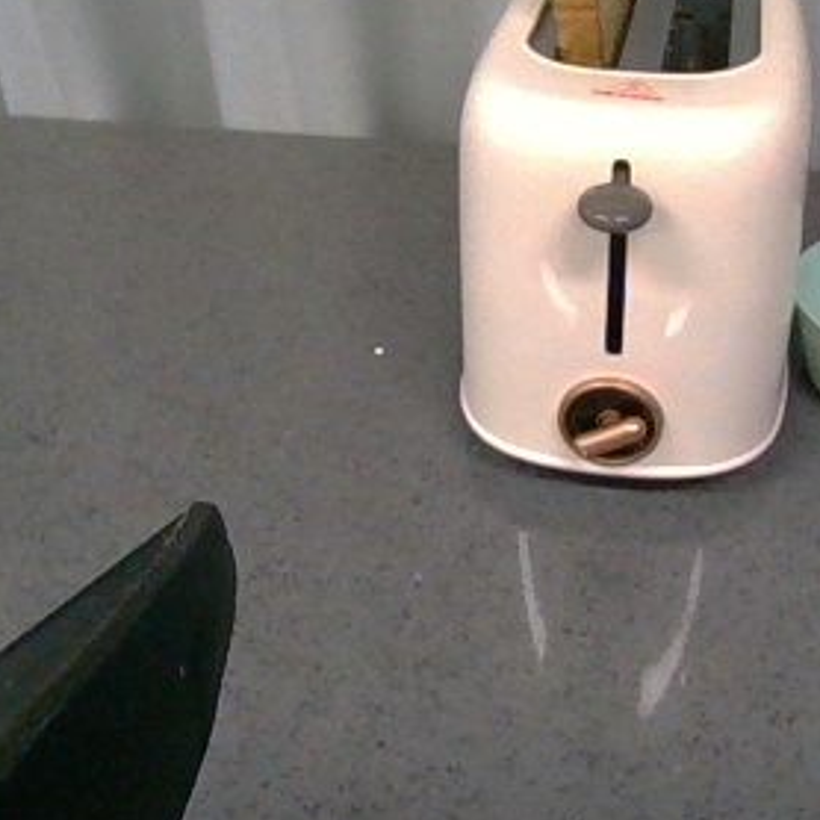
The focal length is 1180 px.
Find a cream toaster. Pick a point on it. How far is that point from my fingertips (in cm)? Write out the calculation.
Where the fingertips would meet: pixel (688, 554), depth ≈ 10.2 cm
Cream toaster: pixel (629, 187), depth ≈ 37.2 cm
Forward = object depth - fingertip depth = 37.2 - 10.2 = 27.0 cm
Right of the fingertips ≈ 0.5 cm
Down from the fingertips ≈ -5.9 cm
Total distance = √(forward² + right² + down²) = √(27.0² + 0.5² + (-5.9)²) = 27.6 cm
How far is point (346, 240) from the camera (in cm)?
65.2
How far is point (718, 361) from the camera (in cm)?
43.0
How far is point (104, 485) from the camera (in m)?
0.473
